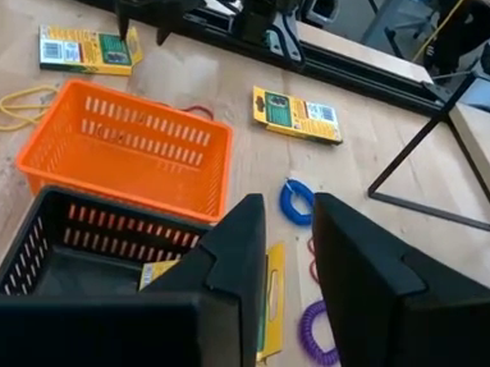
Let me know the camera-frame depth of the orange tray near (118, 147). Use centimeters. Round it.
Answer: 40
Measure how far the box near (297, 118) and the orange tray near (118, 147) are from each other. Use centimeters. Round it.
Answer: 23
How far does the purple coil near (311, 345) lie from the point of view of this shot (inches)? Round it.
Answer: 13
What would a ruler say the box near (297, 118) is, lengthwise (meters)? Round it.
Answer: 0.12
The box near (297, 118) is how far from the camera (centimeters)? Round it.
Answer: 53
